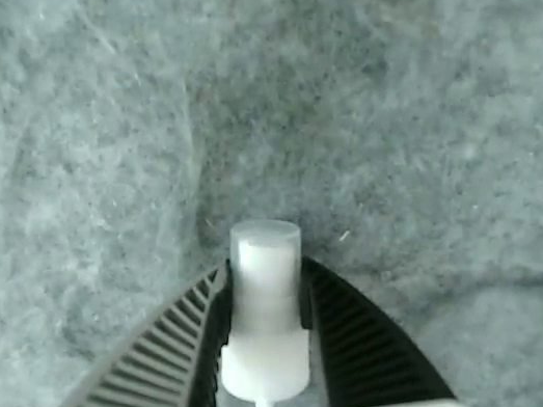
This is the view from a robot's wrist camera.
Tell me the distance from the viewpoint to the surface at (177, 240). 12.9 centimeters
Tell me the distance between the surface at (403, 49) and the surface at (117, 96). 7.4 centimeters
Can you tell if the surface at (403, 49) is more than 6 centimeters away from the camera? Write 1 for yes and 0 for no. 1
Check whether the surface at (82, 105) lies at a greater depth than the surface at (397, 365). Write 1 for yes and 0 for no. 1
How far is the surface at (177, 240) to the surface at (82, 105)? 4.2 centimeters
Camera distance of the surface at (24, 378)? 13.7 centimeters
If you measured straight from the surface at (240, 293) to the surface at (24, 378) with a ruler, what would you get? 7.0 centimeters
Range to the surface at (117, 96)? 12.4 centimeters
